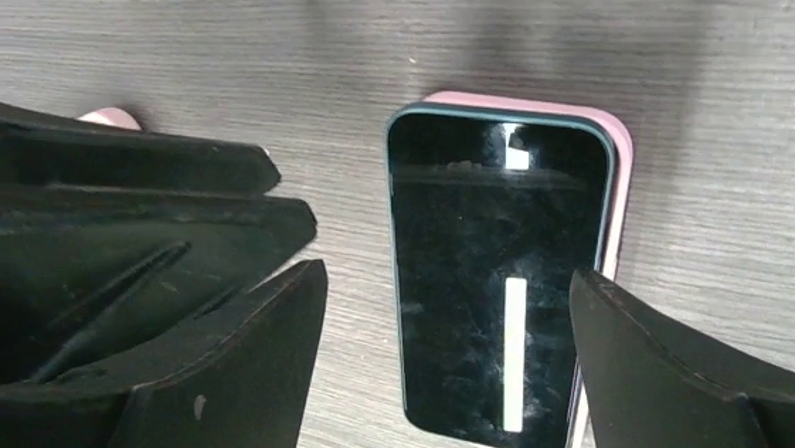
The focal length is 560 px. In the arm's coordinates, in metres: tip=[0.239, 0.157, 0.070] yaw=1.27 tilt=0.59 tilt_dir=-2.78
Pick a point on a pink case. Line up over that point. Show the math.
Pink case: pixel (605, 121)
Spot straight below the gripper: (489, 228)
Offset right in the picture ~ 0.031 m
Offset up in the picture ~ 0.036 m
Picture right, in the arm's axes = (cos(yaw), sin(yaw)) = (cos(1.27), sin(1.27)) = (0.296, 0.955)
Picture up, in the arm's axes = (-sin(yaw), cos(yaw)) = (-0.955, 0.296)
Move = offset right * picture right + offset up * picture up = 0.031 * (0.296, 0.955) + 0.036 * (-0.955, 0.296) = (-0.025, 0.040) m
New position = tip + move = (0.239, 0.157) + (-0.025, 0.040) = (0.214, 0.197) m
Length of the move = sqrt((-0.025)**2 + 0.040**2) = 0.047 m
Lined up before moving (within 0.02 m)? 0.047 >= 0.02, so no
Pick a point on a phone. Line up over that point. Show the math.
Phone: pixel (508, 186)
Spot straight below the gripper: (489, 228)
Offset right in the picture ~ 0.006 m
Offset up in the picture ~ 0.015 m
Picture right, in the arm's axes = (cos(yaw), sin(yaw)) = (cos(1.27), sin(1.27)) = (0.296, 0.955)
Picture up, in the arm's axes = (-sin(yaw), cos(yaw)) = (-0.955, 0.296)
Move = offset right * picture right + offset up * picture up = 0.006 * (0.296, 0.955) + 0.015 * (-0.955, 0.296) = (-0.013, 0.010) m
New position = tip + move = (0.239, 0.157) + (-0.013, 0.010) = (0.226, 0.167) m
Length of the move = sqrt((-0.013)**2 + 0.010**2) = 0.016 m
Lined up before moving (within 0.02 m)? 0.016 < 0.02, so yes
